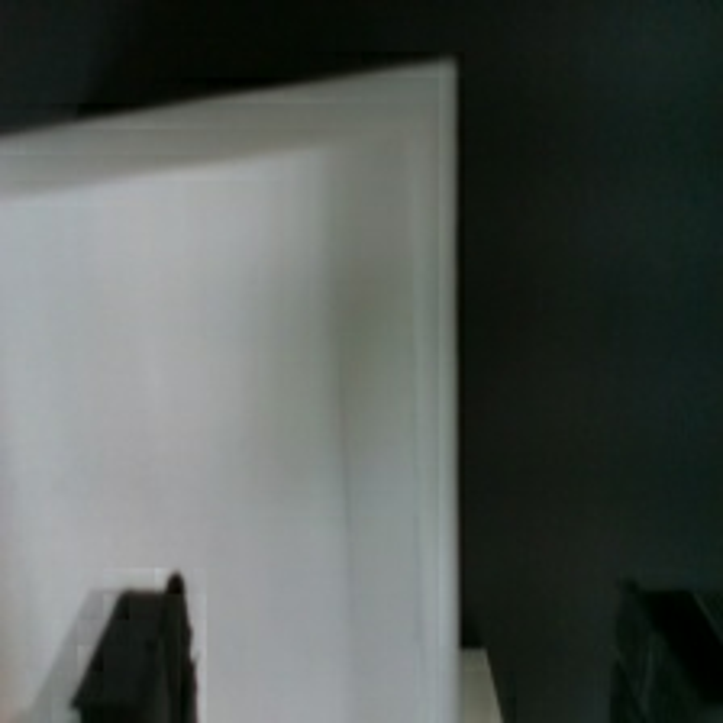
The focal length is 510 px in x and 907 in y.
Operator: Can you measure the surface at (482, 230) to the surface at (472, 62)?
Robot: roughly 3.4 cm
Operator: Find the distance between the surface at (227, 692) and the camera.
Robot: roughly 21.9 cm
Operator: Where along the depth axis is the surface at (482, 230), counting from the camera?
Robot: roughly 19.1 cm
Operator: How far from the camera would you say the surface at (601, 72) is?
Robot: roughly 18.4 cm
